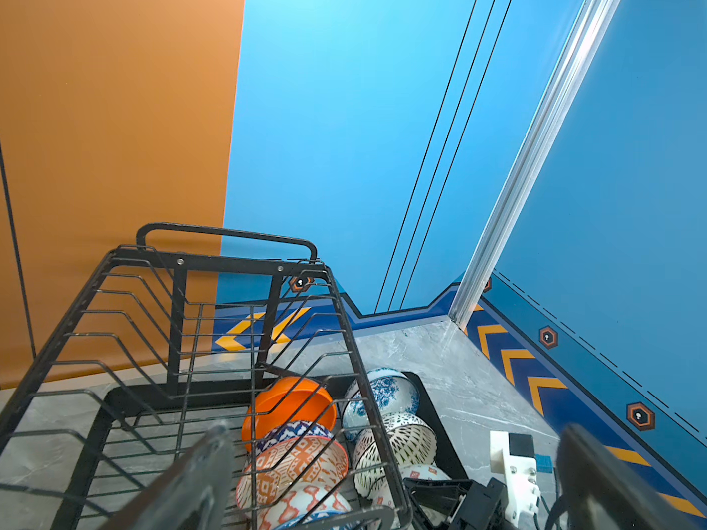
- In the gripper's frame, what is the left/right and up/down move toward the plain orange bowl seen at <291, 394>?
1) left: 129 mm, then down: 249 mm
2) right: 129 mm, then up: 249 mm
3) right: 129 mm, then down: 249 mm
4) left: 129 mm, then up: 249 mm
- 1)
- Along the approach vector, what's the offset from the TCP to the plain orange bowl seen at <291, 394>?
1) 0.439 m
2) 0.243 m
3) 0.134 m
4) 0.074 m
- 2)
